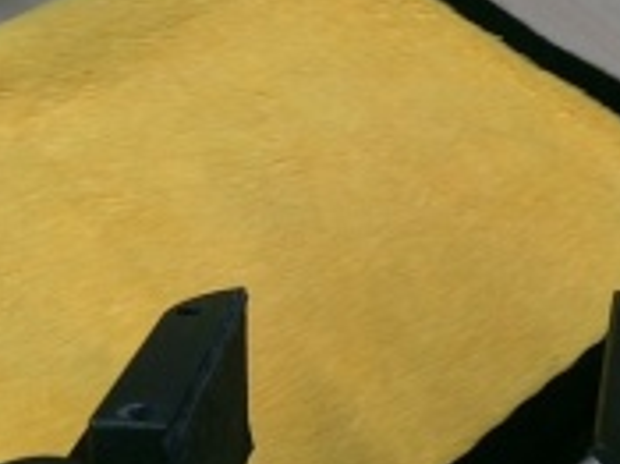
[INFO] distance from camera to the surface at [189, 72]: 220 mm
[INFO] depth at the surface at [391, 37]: 225 mm
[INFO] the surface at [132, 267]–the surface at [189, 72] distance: 68 mm
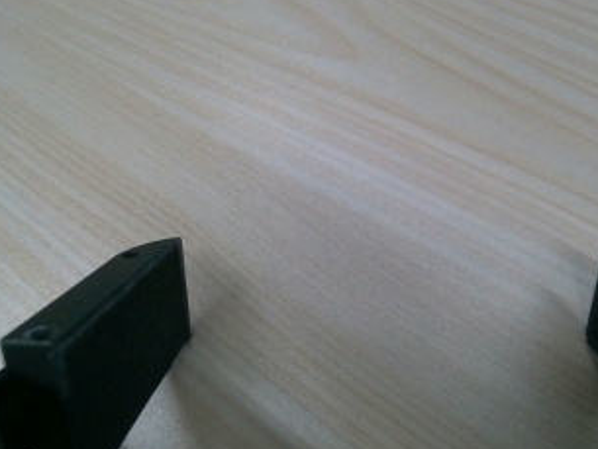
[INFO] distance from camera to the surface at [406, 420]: 86 mm
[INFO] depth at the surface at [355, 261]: 104 mm
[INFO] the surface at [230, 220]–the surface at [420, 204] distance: 50 mm
